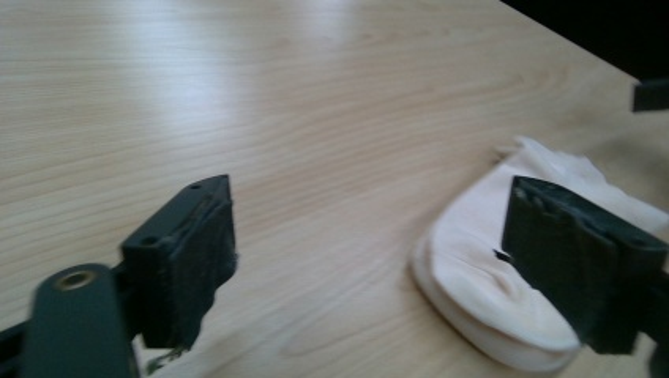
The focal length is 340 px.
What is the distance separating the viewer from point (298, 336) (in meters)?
0.133

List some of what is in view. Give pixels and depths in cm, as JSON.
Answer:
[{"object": "sock", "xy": [475, 268], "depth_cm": 15.8}]

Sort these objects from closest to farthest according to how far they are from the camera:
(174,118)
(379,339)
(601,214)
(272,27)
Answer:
(601,214)
(379,339)
(174,118)
(272,27)

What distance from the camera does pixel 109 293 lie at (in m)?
0.058

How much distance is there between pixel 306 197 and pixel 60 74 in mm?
164

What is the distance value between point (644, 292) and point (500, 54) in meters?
0.393

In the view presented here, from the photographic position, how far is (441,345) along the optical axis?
0.469ft

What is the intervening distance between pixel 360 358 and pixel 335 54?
244mm

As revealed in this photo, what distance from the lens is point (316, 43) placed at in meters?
0.301

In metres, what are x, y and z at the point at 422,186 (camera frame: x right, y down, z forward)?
(0.053, -0.002, 0.207)

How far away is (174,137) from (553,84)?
1.244ft

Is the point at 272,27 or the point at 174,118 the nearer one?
the point at 174,118

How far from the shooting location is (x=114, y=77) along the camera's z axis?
208mm

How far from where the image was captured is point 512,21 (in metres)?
0.492

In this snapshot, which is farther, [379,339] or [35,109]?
[35,109]

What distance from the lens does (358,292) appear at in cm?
15.1

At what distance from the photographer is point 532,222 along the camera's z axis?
3.38 inches

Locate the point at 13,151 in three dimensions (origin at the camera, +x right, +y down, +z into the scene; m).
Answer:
(-0.149, -0.017, 0.158)
